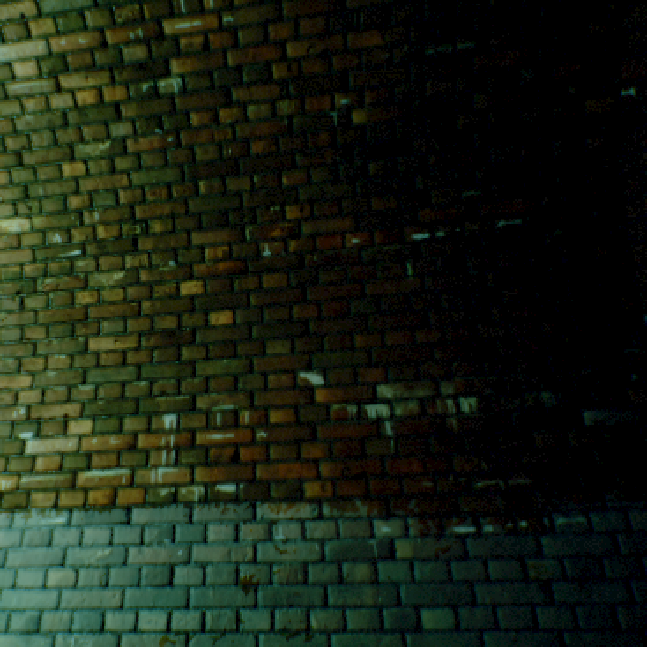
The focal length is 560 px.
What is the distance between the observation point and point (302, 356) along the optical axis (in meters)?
3.02

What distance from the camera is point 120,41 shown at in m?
2.84

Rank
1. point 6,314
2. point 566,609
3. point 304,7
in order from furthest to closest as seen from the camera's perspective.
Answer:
point 6,314 → point 304,7 → point 566,609

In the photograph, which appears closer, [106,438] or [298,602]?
[298,602]

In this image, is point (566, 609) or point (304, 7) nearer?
point (566, 609)

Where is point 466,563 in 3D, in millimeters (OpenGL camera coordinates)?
(600, -1050, -2610)

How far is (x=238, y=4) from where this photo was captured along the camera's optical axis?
280 centimetres

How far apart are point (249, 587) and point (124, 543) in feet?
2.12

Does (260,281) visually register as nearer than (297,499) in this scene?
No

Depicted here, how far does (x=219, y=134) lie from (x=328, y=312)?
1151 millimetres

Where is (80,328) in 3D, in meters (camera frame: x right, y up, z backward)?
(-1.41, -0.03, -3.07)

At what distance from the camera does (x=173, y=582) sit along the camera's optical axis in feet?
8.44

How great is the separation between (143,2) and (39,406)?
2214 mm

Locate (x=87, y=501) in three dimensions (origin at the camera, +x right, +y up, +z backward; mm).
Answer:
(-1211, -904, -2737)

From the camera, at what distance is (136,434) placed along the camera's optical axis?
2.88 meters

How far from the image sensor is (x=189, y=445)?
2.85 meters

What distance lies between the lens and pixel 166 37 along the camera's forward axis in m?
2.85

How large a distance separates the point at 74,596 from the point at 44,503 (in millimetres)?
486

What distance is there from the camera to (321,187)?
3111 mm

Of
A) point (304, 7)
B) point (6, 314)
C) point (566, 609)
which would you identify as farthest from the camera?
point (6, 314)

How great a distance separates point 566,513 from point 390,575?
2.72 feet

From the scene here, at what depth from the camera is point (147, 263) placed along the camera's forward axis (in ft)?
10.2

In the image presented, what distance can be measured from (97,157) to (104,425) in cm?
151
